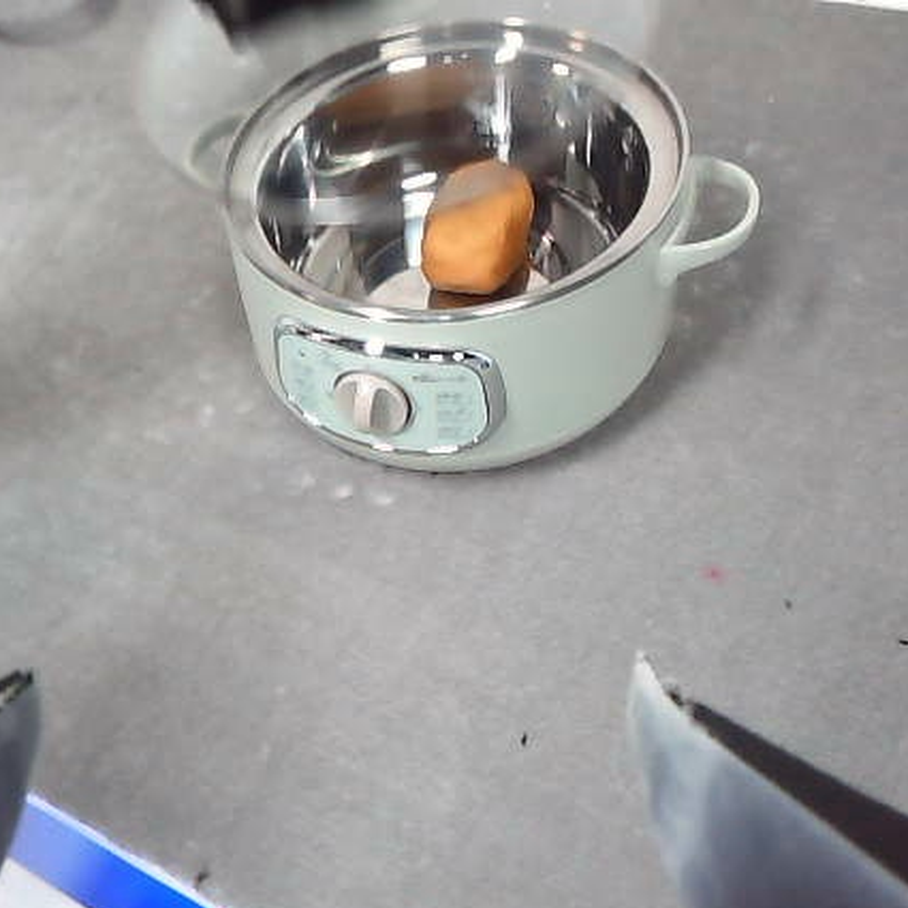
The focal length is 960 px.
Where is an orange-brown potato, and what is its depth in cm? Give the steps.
Position in the image: (479, 225)
Opposite edges: (422, 228), (530, 236)
Apparent size = sqrt((530 - 422)^2 + (236 - 228)^2) = 108 px
Physical size: about 6.0 cm
Depth = focal length * physical size / apparent size = 960 * 6.0 / 108 = 53.3 cm
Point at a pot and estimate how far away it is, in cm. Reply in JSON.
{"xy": [464, 345], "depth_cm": 43.8}
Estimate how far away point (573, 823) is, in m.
0.430
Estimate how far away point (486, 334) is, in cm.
43.5
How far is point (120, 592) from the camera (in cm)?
53.3
